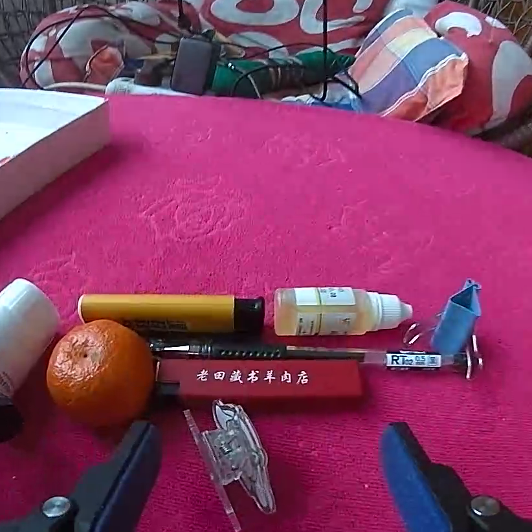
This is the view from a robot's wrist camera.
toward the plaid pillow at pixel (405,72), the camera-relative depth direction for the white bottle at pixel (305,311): farther
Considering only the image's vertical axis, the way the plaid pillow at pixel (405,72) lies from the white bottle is up.
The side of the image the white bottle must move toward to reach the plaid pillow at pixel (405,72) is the right.
